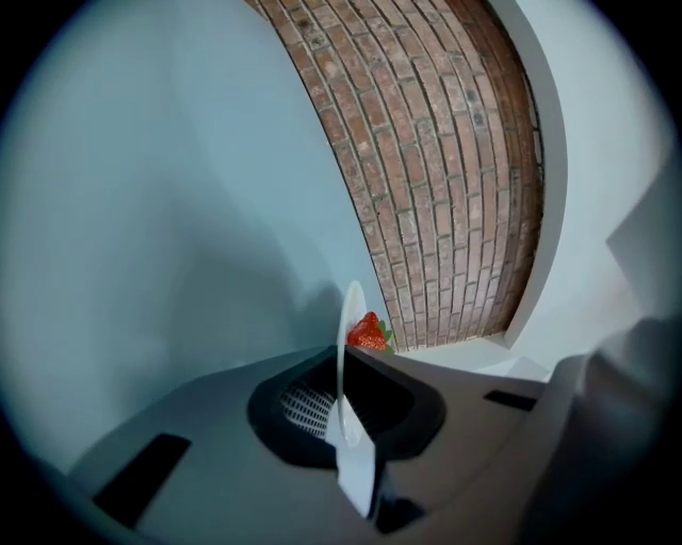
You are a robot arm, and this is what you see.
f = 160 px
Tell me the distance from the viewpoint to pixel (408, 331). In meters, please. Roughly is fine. 0.77 m
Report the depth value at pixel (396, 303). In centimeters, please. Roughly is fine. 67 cm
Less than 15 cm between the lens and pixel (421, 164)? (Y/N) N
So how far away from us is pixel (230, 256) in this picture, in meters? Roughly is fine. 0.09 m
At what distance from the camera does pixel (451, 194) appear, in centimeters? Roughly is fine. 40 cm
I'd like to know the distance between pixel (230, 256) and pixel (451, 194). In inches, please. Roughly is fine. 22 in
